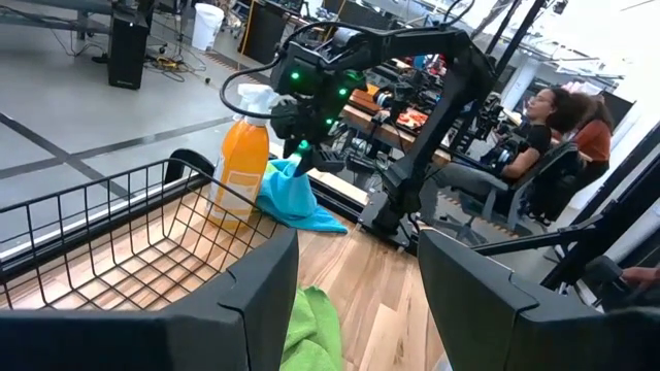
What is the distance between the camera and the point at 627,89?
4043mm

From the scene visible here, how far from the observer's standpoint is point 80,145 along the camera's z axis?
6.935ft

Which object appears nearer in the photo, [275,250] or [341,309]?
[275,250]

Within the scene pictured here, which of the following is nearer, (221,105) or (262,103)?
(262,103)

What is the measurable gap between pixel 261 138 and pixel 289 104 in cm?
7.2

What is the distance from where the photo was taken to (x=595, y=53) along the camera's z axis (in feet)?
13.803

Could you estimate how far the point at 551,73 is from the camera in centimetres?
451.3

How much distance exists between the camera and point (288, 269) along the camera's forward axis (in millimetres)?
86

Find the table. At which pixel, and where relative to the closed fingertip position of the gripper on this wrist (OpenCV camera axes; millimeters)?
[387, 328], offset (80, 210, 435)

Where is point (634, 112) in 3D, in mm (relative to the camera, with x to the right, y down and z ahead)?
(3654, -912, 3990)

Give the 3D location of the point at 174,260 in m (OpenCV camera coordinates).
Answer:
(-0.234, 0.107, 0.495)

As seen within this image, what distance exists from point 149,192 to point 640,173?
86.0 centimetres

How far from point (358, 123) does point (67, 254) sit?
152.3 centimetres

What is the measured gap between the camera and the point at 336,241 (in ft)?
2.296

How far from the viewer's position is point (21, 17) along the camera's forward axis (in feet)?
9.650

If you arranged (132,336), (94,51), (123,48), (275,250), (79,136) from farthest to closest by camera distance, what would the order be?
(94,51) → (123,48) → (79,136) → (275,250) → (132,336)

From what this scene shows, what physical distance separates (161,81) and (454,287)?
13.493ft

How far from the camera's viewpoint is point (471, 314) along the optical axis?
0.074 metres
